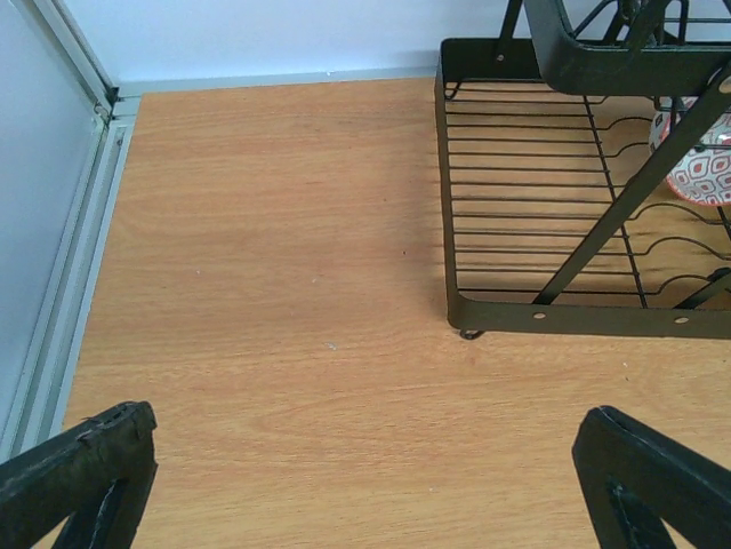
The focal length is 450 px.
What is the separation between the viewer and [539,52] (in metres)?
0.168

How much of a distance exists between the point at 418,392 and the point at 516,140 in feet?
0.910

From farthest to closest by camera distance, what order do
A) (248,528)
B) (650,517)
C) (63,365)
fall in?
1. (63,365)
2. (248,528)
3. (650,517)

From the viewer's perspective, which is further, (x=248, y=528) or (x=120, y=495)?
(x=248, y=528)

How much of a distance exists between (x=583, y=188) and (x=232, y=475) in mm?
392

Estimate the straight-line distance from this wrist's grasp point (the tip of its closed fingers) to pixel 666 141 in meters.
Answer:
0.163

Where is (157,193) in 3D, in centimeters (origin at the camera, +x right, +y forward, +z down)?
(-19.9, 43.2, -7.5)

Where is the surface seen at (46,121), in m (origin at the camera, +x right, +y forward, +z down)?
(-0.305, 0.428, -0.144)

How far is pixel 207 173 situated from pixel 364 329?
22.7 centimetres

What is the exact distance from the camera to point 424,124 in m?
0.468

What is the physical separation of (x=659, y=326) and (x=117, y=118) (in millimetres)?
564

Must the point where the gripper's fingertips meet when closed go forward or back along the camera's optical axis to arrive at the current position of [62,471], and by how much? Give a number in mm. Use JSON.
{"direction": "back", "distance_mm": 28}

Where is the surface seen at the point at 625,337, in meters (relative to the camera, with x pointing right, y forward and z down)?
(0.211, 0.356, 0.054)

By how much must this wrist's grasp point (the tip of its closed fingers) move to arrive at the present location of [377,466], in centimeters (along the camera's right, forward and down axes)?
(1.0, 21.9, 10.4)

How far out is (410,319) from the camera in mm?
366

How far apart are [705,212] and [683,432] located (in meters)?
0.209

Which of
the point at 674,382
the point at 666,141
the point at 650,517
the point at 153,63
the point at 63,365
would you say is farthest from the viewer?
the point at 153,63

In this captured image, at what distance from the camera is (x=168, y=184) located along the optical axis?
1.434 feet

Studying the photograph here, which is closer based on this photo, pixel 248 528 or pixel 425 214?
pixel 248 528

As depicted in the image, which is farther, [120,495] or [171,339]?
[171,339]

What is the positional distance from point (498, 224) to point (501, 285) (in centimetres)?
6.1

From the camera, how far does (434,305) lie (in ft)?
1.218

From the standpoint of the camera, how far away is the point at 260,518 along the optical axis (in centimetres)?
30.0

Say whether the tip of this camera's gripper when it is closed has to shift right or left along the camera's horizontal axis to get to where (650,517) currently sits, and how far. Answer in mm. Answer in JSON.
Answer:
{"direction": "right", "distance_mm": 49}

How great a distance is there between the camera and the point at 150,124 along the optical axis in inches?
18.76

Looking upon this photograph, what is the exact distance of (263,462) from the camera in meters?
0.317

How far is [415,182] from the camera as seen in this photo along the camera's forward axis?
1.417ft
